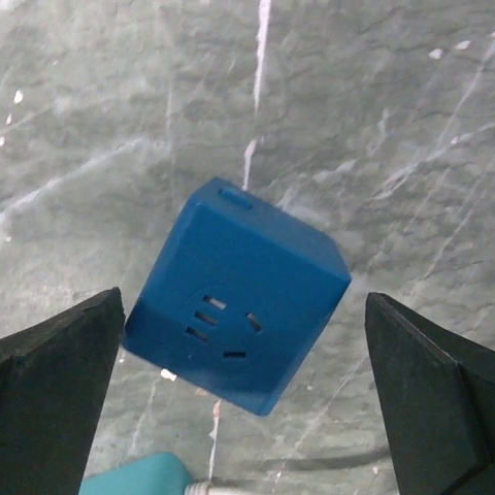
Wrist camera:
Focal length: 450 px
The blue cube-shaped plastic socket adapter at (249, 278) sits 0.4 inches from the gripper's fingertips.
